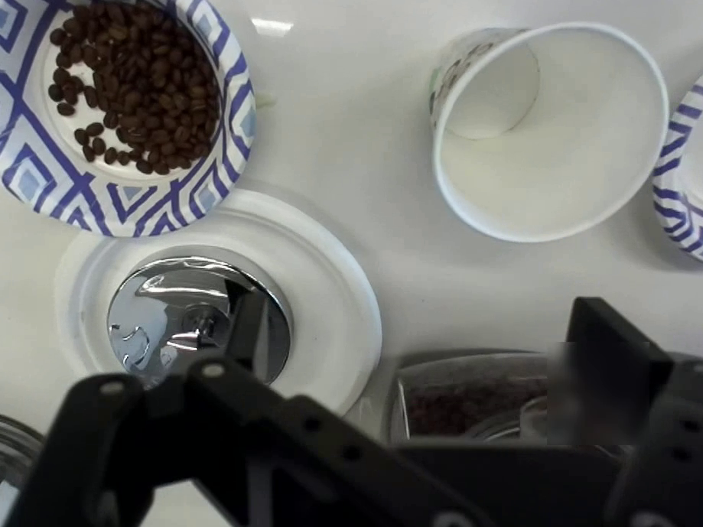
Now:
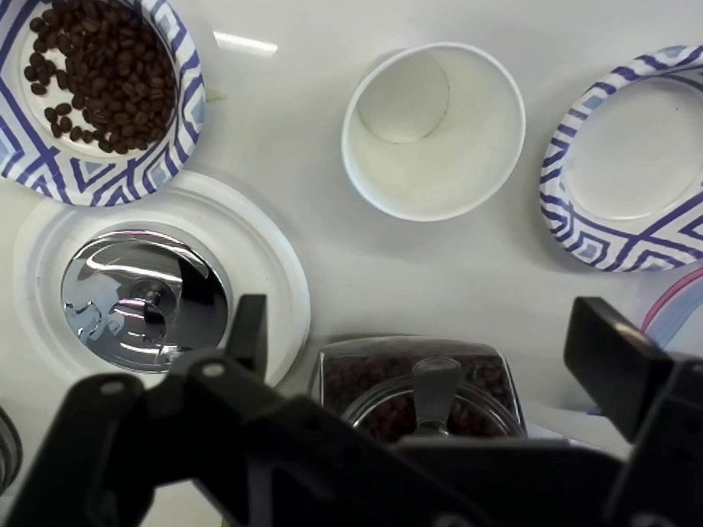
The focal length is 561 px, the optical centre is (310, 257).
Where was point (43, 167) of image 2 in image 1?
[78, 197]
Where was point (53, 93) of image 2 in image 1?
[82, 113]
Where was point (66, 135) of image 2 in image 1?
[100, 157]
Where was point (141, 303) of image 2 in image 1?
[194, 335]
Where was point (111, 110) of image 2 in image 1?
[148, 127]
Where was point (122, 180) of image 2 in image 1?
[167, 206]
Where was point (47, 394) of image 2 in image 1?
hidden
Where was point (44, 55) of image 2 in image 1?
[69, 71]
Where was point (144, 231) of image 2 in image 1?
[191, 257]
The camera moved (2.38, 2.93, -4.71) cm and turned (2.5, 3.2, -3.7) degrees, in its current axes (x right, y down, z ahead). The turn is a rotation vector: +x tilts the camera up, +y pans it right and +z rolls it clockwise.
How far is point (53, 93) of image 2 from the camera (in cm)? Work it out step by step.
Same point in image 1: (82, 113)
Lens distortion: small
With the camera's turn undone = (82, 113) rotated by (-2.5, -3.2, 3.7) degrees = (57, 120)
Parallax in y = 120 - 93 = 27 px
Pixels from centre = 120 - 257 = -137 px
Depth = (focal length * move down - pixels from centre * move ahead) / parallax = (561 * 2.93 - (-137) * (-4.71)) / 27 = (1643.73 - 645.27) / 27 = 998.46 / 27 = 37.0 cm
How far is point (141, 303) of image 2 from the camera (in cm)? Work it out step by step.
Same point in image 1: (194, 335)
Lens distortion: small
With the camera's turn undone = (194, 335) rotated by (-2.5, -3.2, 3.7) degrees = (154, 352)
Parallax in y = 352 - 303 = 49 px
Pixels from centre = 352 - 257 = 95 px
Depth = (focal length * move down - pixels from centre * move ahead) / parallax = (561 * 2.93 - 95 * (-4.71)) / 49 = (1643.73 - (-447.45)) / 49 = 2091.18 / 49 = 42.7 cm
